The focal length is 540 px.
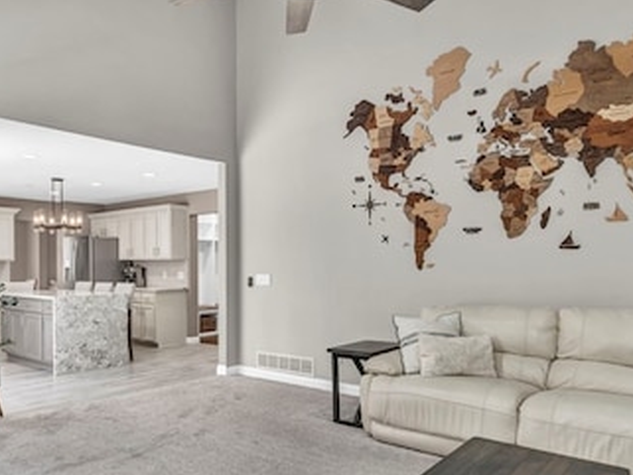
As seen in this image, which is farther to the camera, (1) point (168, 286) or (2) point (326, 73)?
(1) point (168, 286)

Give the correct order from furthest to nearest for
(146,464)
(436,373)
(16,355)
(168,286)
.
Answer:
(168,286) > (16,355) > (436,373) > (146,464)

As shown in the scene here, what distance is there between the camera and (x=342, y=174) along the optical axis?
5.38m

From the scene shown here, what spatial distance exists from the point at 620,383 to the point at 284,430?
7.36 feet

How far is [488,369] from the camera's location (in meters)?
3.84

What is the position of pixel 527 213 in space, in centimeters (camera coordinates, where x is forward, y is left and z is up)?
(443, -162, 16)

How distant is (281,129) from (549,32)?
2.60 meters

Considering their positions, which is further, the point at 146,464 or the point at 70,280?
the point at 70,280

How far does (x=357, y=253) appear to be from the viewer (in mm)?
5234

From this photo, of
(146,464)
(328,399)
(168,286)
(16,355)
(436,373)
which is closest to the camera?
(146,464)

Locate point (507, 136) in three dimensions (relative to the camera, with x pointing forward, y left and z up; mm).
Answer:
(4538, -1486, 774)

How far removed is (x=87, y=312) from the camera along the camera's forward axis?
6.23 metres

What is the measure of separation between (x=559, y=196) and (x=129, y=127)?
3759mm

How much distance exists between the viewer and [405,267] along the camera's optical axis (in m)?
4.96

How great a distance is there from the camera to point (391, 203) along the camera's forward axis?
16.6 ft

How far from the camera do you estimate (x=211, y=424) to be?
4019mm

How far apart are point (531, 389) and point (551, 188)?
5.23ft

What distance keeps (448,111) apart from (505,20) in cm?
78

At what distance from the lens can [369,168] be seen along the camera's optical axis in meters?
5.21

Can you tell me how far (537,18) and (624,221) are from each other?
171cm

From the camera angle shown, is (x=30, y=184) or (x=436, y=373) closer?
(x=436, y=373)

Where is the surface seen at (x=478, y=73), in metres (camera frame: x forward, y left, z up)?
(4.72, -1.29, 1.32)

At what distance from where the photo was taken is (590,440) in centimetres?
298
